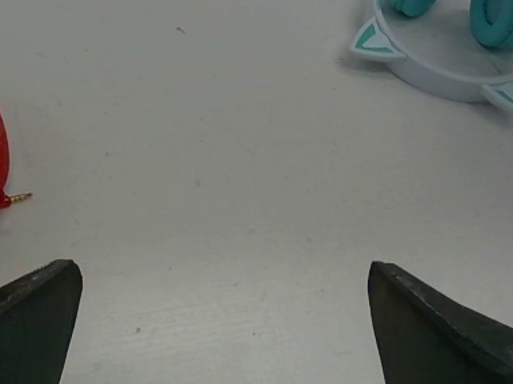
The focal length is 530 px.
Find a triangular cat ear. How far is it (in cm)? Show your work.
Location: (369, 45)
Opposite edges: (360, 31), (384, 62)
Size in the image = √((384 − 360)² + (62 − 31)²) = 39 px
Physical size ≈ 3.7 cm
Distance = focal length × physical size / size in the image = 530 × 3.7 / 39 = 50.3 cm
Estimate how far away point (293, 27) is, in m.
0.517
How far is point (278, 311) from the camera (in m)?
0.337
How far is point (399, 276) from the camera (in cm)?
13.0
